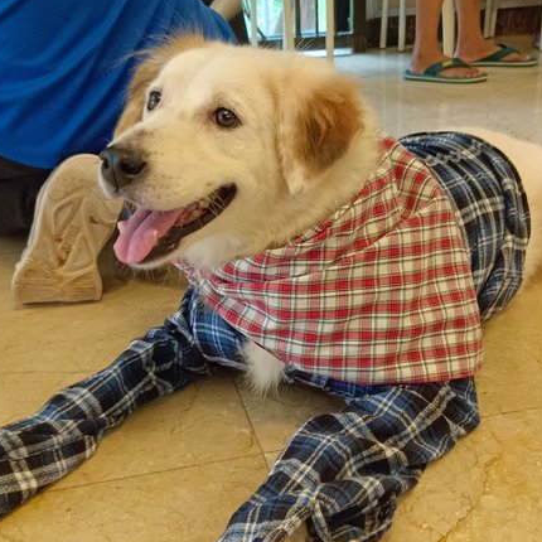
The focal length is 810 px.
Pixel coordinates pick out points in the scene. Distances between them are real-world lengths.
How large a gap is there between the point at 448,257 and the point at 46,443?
0.65m

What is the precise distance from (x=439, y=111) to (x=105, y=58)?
5.82 ft

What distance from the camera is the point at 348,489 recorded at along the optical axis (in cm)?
100

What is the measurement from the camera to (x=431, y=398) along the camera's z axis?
46.1 inches

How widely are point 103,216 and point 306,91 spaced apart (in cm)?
67

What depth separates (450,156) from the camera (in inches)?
59.3

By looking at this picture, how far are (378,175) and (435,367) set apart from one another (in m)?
0.30

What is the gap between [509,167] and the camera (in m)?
1.56

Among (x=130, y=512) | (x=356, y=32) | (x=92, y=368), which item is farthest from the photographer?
(x=356, y=32)

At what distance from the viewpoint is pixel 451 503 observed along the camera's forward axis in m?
1.07

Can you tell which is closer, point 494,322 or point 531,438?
point 531,438

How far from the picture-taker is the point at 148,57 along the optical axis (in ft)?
4.80

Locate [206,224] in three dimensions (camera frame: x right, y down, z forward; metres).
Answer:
(-0.09, -0.07, 1.17)

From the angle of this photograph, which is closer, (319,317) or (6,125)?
(319,317)

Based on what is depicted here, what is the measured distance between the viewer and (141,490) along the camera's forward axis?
1.11m

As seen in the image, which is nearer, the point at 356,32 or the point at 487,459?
the point at 487,459

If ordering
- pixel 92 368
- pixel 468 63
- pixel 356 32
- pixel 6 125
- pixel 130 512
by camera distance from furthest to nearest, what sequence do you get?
pixel 356 32 → pixel 468 63 → pixel 6 125 → pixel 92 368 → pixel 130 512

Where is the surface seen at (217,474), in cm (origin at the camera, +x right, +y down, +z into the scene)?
(-8, 29, 114)

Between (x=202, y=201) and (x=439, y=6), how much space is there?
9.51ft

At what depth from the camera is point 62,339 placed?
1553 mm

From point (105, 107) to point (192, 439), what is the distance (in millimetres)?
817

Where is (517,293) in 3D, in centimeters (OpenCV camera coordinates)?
(49, 4, 161)

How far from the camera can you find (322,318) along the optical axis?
3.91 feet
